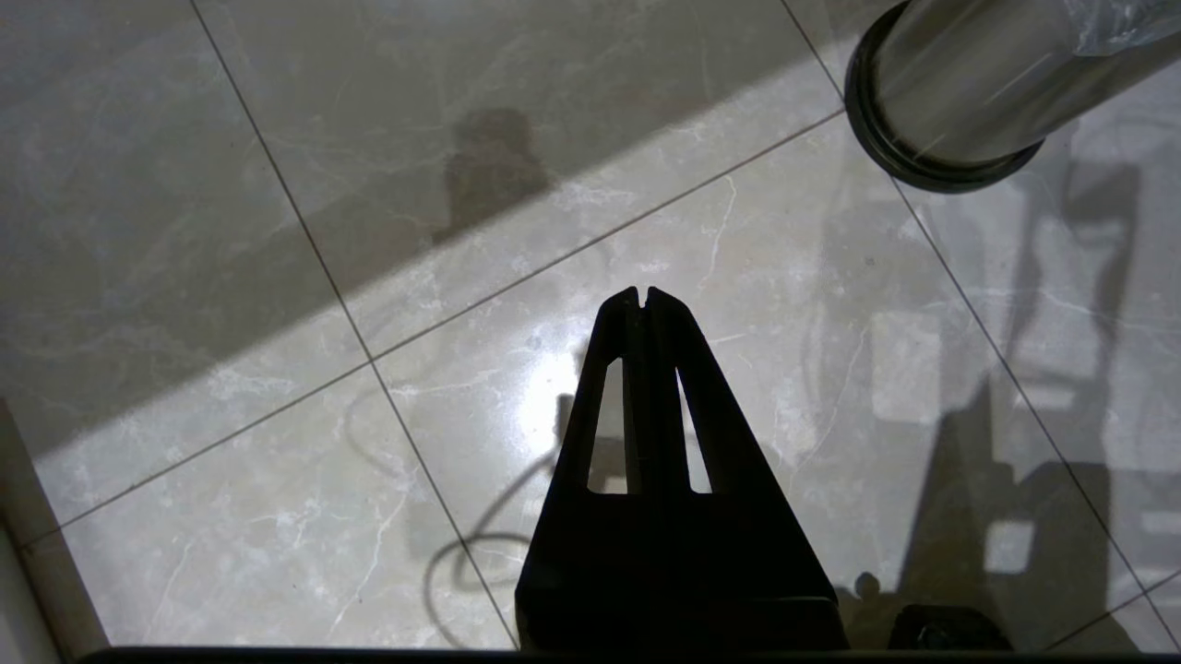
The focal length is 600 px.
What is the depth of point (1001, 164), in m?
0.619
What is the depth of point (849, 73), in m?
0.659
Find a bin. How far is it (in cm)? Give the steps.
Location: (970, 82)
Edge pixels: (843, 96), (1114, 96)
Span in pixels = 1114 - 843 = 271 px
Actual span ~ 24.1 cm
Distance from the camera = focal length * actual span / span in pixels = 600 * 24.1 / 271 = 53.4 cm
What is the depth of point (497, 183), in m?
0.653
